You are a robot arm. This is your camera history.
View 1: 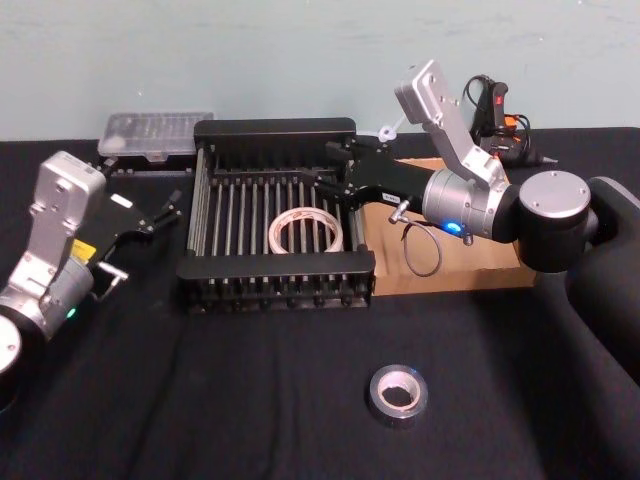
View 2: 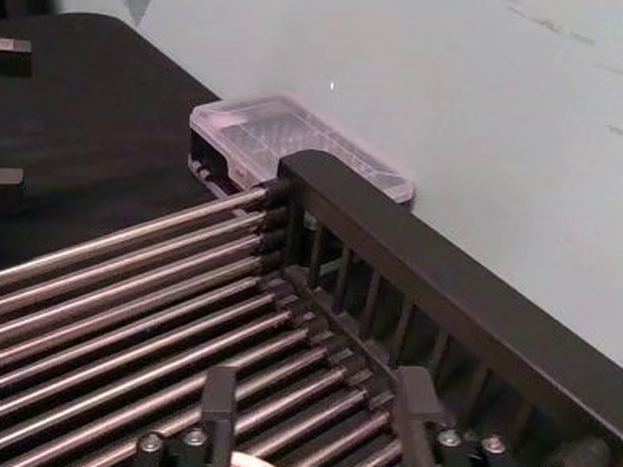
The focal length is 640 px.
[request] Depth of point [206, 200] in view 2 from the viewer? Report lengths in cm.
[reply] 46.8cm
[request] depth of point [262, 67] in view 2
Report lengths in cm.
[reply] 54.2cm
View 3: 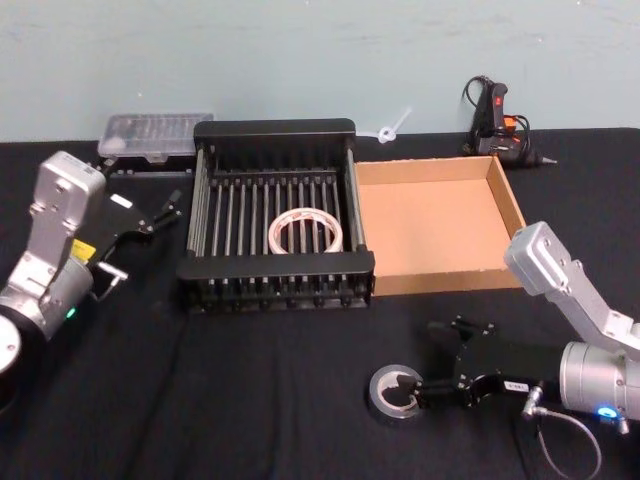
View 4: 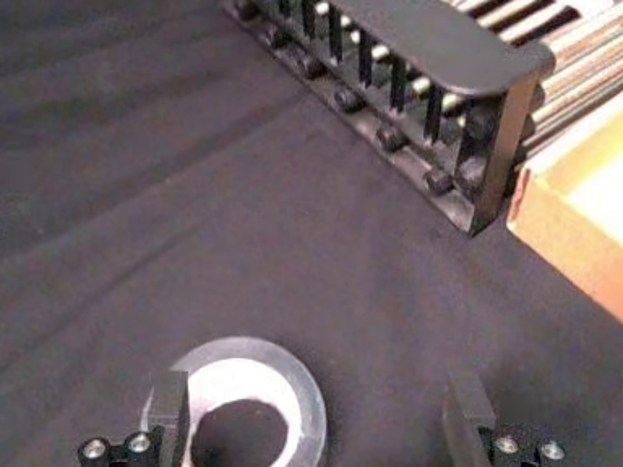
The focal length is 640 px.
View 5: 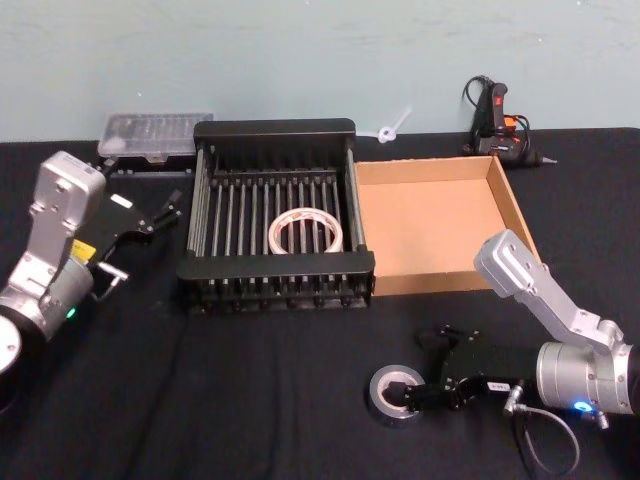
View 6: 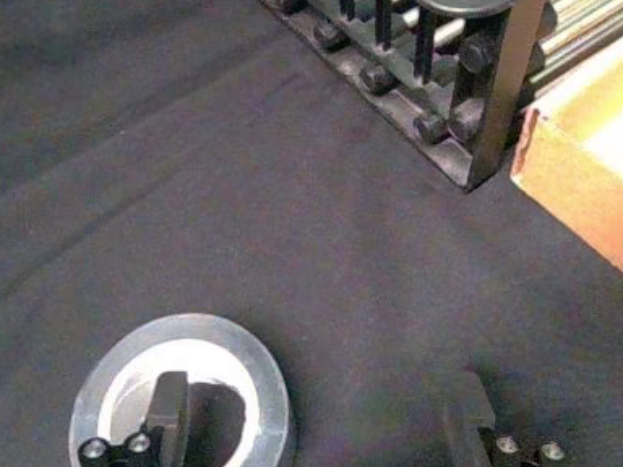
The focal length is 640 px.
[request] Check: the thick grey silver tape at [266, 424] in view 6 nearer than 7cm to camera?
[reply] nope
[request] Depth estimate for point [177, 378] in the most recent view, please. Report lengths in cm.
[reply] 17.3cm
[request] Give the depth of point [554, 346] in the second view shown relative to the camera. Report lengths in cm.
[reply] 25.6cm
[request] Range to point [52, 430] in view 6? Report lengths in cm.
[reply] 19.7cm
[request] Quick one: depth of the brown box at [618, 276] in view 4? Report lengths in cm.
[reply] 22.9cm
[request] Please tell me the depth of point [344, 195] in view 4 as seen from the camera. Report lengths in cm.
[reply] 28.5cm
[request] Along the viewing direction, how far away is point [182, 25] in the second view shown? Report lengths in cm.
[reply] 64.2cm
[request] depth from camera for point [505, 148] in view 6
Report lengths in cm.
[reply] 23.4cm
